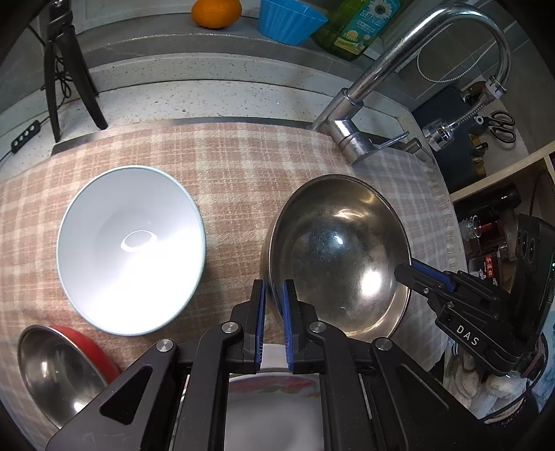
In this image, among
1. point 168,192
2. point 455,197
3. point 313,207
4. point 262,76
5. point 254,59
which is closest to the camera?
point 168,192

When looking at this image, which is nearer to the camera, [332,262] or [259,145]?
[332,262]

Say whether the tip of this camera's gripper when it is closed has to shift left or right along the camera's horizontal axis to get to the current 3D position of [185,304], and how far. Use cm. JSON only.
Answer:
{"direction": "left", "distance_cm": 5.0}

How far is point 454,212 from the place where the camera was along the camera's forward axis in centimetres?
37.7

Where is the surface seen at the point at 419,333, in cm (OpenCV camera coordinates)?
(24.3, 17.1, 26.2)

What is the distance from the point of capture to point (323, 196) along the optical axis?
167 millimetres

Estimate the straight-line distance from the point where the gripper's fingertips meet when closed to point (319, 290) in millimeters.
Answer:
56

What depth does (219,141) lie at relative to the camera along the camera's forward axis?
21.4cm

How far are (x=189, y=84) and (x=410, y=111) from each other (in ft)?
1.870

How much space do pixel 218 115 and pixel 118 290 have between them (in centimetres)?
25.3

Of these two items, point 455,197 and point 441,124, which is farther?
point 455,197

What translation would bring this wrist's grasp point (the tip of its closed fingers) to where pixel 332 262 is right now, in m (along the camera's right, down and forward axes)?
(0.051, -0.007, 0.047)

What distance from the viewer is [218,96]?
0.272 m

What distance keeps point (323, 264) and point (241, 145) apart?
154mm

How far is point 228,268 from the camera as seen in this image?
0.182 m

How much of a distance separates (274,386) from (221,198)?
16.9 centimetres

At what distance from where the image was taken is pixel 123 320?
0.322 feet

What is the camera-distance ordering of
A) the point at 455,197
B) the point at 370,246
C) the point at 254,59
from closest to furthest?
the point at 370,246, the point at 254,59, the point at 455,197

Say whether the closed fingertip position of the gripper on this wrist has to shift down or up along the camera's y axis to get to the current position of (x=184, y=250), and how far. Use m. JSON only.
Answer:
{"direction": "up", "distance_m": 0.021}

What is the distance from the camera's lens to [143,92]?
0.229 metres

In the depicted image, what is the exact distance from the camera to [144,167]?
121 millimetres

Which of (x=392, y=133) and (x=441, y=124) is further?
(x=392, y=133)

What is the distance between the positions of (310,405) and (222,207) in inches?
7.80

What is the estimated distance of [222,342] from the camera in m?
0.069

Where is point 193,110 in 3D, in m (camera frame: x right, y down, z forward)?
(-0.113, -0.169, 0.251)

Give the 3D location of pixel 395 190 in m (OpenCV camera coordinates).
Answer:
(0.201, -0.066, 0.308)

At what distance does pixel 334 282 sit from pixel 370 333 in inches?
2.32
